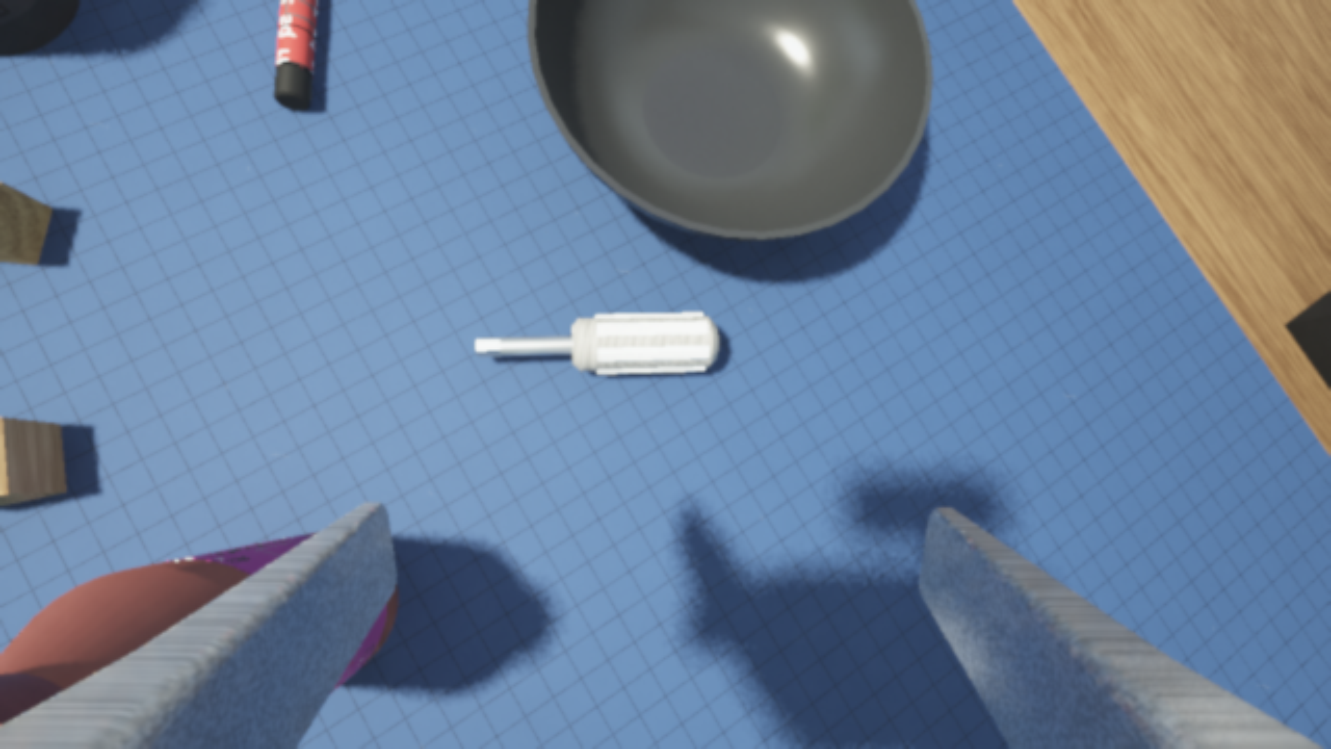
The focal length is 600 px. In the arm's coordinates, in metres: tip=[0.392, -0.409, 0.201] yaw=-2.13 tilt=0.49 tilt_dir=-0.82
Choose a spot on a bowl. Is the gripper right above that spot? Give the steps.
Bowl: at (737, 105)
Where the gripper would land: (610, 507)
Gap right in the image ≈ 0.057 m
Gap up in the image ≈ 0.195 m
Image right, in the arm's axes = (cos(yaw), sin(yaw)) = (cos(-2.13), sin(-2.13)) = (-0.531, -0.848)
Image up, in the arm's axes = (-sin(yaw), cos(yaw)) = (0.848, -0.531)
Move = gap right * image right + gap up * image up = 0.057 * (-0.531, -0.848) + 0.195 * (0.848, -0.531) = (0.135, -0.152) m
Target = tip + move = (0.392, -0.409) + (0.135, -0.152) = (0.527, -0.561) m
Distance to move = sqrt(0.135^2 + (-0.152)^2) = 0.203 m
Lined up (within 0.02 m)? 0.203 >= 0.02, so no
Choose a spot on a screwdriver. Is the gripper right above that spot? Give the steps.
Screwdriver: at (620, 344)
Where the gripper would land: (610, 507)
Gap right in the image ≈ 0.002 m
Gap up in the image ≈ 0.067 m
Image right, in the arm's axes = (cos(yaw), sin(yaw)) = (cos(-2.13), sin(-2.13)) = (-0.531, -0.848)
Image up, in the arm's axes = (-sin(yaw), cos(yaw)) = (0.848, -0.531)
Move = gap right * image right + gap up * image up = 0.002 * (-0.531, -0.848) + 0.067 * (0.848, -0.531) = (0.056, -0.037) m
Target = tip + move = (0.392, -0.409) + (0.056, -0.037) = (0.448, -0.446) m
Distance to move = sqrt(0.056^2 + (-0.037)^2) = 0.067 m
Lined up (within 0.02 m)? 0.067 >= 0.02, so no
